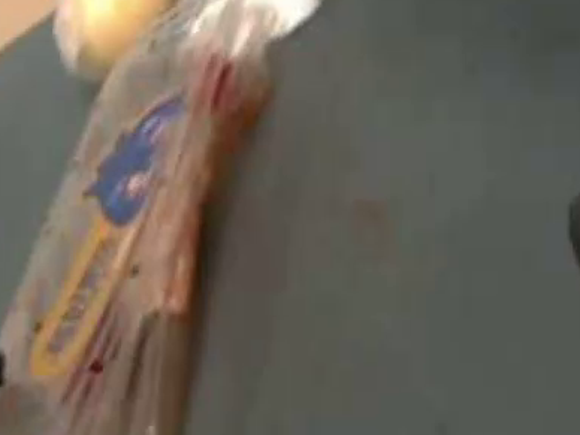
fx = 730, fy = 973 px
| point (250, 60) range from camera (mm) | 341 |
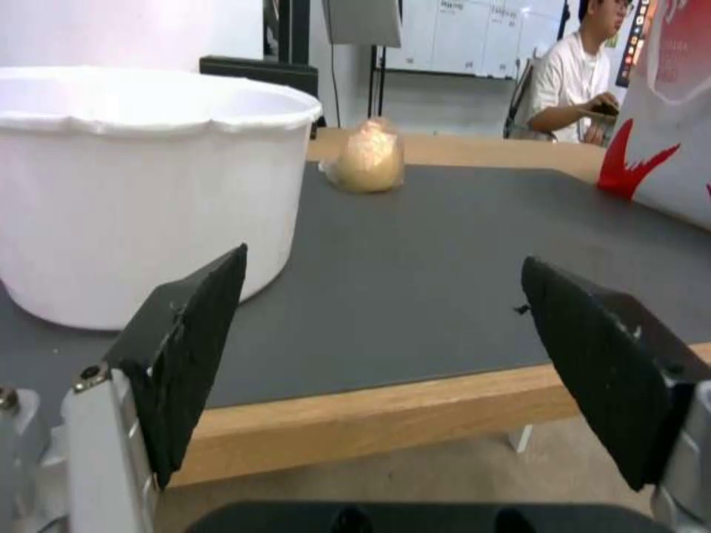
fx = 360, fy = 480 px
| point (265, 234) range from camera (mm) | 231 |
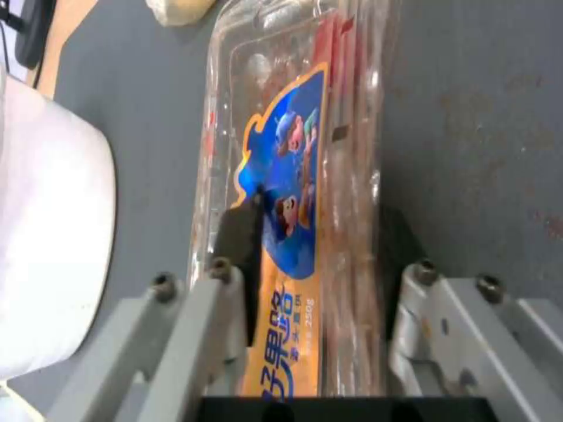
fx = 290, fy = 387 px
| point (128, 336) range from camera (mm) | 68 |
